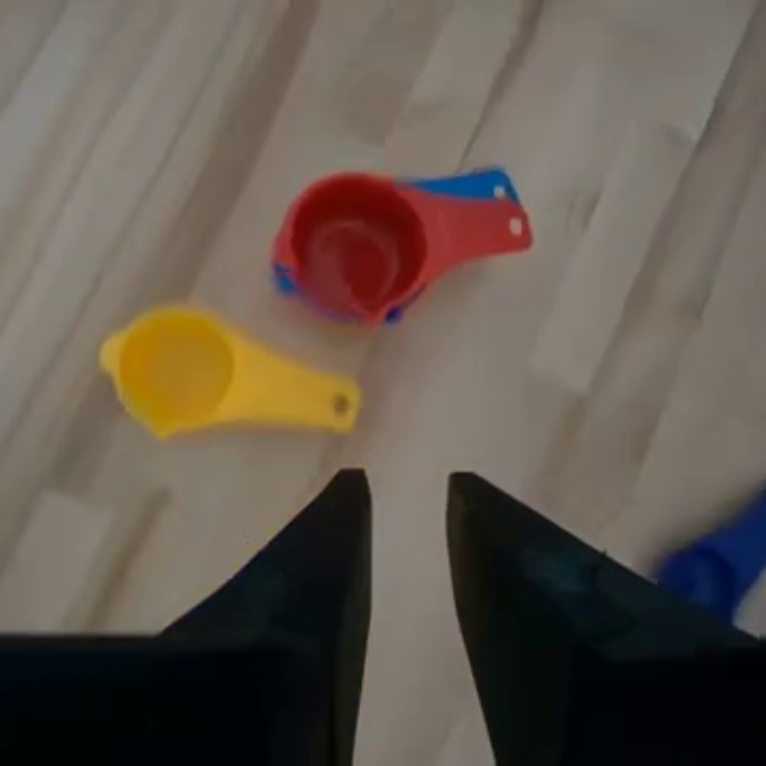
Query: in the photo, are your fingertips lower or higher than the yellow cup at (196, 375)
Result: lower
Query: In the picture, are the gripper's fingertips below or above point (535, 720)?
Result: above
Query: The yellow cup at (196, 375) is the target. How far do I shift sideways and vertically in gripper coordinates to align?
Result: 0.099 metres left, then 0.068 metres down
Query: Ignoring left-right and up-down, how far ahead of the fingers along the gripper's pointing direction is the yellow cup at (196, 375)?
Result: 0.265 metres
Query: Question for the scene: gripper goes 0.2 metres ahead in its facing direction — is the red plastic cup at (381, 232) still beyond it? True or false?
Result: true
